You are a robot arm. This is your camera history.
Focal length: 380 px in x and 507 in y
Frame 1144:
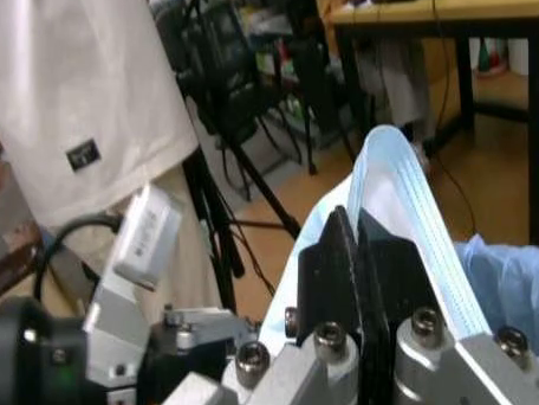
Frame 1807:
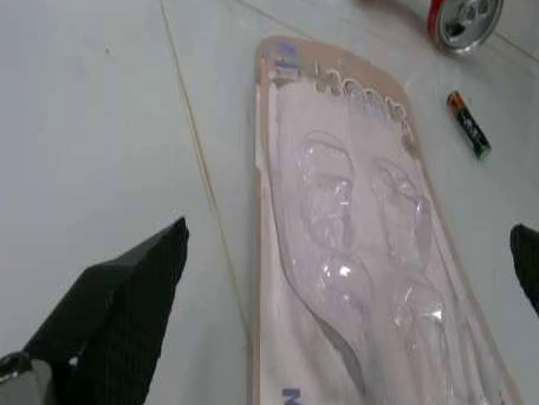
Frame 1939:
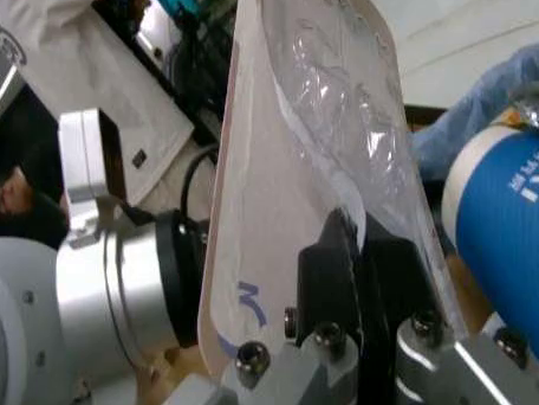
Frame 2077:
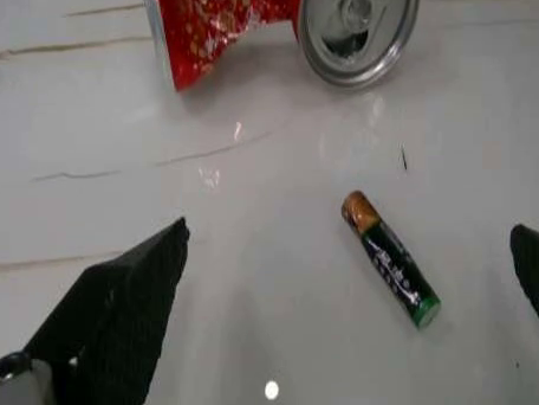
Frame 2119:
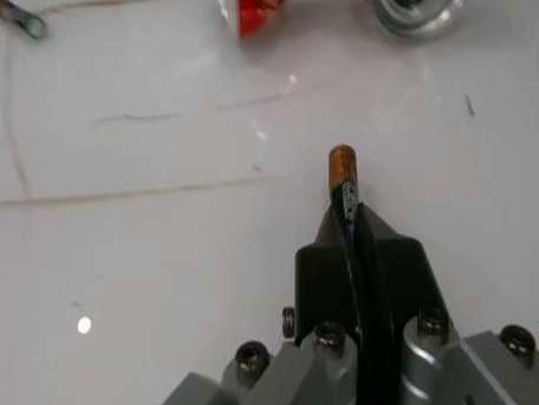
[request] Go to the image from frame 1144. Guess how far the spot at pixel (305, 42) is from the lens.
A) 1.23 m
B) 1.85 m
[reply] B
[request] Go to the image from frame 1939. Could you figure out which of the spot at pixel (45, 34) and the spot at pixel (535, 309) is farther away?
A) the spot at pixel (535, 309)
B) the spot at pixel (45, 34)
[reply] B
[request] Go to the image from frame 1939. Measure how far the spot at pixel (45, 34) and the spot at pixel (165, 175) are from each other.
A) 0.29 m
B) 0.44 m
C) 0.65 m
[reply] B
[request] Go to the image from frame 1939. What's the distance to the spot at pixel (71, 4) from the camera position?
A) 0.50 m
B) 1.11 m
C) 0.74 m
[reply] B
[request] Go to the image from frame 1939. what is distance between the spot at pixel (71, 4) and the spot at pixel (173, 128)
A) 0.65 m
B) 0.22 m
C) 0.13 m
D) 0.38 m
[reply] D
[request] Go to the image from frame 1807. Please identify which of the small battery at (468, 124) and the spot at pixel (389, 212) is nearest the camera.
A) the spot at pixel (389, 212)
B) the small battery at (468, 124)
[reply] A
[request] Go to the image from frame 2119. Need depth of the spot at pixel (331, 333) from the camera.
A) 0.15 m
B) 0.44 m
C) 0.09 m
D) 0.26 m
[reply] C
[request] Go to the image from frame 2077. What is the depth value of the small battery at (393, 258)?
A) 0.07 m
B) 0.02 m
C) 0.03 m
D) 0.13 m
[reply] D
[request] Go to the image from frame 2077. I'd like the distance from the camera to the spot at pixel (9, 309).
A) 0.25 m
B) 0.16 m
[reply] B
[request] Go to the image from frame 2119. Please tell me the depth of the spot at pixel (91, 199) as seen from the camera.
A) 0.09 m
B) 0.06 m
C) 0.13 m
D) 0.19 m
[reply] D
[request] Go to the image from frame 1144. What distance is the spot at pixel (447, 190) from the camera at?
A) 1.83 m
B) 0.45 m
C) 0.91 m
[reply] A
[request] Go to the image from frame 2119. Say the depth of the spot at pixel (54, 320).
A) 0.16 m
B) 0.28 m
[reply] A
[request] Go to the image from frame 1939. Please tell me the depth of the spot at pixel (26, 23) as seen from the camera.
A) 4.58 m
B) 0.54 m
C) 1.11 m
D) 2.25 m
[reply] C
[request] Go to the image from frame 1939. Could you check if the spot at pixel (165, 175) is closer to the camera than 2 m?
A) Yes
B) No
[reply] A
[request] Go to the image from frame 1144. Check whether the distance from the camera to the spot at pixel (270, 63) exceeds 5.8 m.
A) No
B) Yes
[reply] A
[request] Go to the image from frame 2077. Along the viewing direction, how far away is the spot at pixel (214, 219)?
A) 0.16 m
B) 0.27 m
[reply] A
